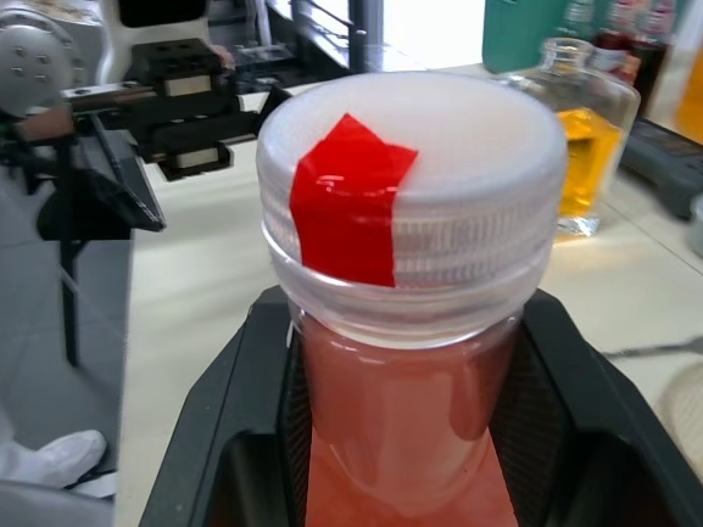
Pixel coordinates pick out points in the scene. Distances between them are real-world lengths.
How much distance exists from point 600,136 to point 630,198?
0.123 m

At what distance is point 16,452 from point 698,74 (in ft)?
3.664

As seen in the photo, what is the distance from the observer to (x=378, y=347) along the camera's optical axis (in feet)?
0.203

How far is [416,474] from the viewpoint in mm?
80

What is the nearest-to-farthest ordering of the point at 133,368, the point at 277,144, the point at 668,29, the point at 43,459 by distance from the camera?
the point at 277,144 → the point at 133,368 → the point at 668,29 → the point at 43,459

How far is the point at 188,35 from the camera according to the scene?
0.746 feet

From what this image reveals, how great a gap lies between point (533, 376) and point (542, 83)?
31.4 cm

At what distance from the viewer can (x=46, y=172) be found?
833 millimetres

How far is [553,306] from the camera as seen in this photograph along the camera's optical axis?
0.073 meters

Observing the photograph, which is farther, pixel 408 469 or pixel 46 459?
pixel 46 459

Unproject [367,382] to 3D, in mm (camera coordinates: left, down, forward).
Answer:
(-2, 16, 67)

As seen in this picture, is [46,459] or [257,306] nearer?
[257,306]

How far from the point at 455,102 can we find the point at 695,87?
52.3cm

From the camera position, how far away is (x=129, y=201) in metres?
0.189

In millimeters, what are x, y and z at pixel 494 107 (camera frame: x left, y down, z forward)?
(-20, -22, 68)

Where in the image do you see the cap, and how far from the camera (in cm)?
(409, 192), 5.3 cm

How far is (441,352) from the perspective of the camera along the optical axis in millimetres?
63

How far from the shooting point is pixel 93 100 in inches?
7.87
